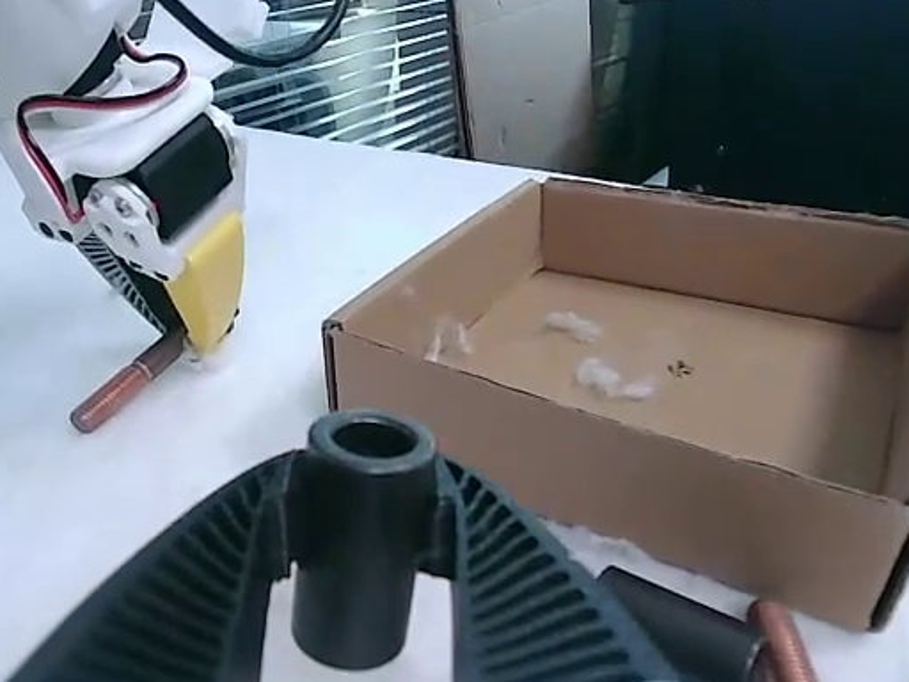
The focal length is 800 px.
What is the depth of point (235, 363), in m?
0.319
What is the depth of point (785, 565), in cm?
18.9
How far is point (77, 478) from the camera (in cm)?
25.8
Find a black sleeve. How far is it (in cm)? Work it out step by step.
Pixel: (363, 535)
Edge pixels: (362, 412), (362, 670)
Size in the image = 670 − 412 = 258 px
True size ≈ 4.2 cm
Distance from the camera = focal length × true size / size in the image = 800 × 4.2 / 258 = 13.0 cm
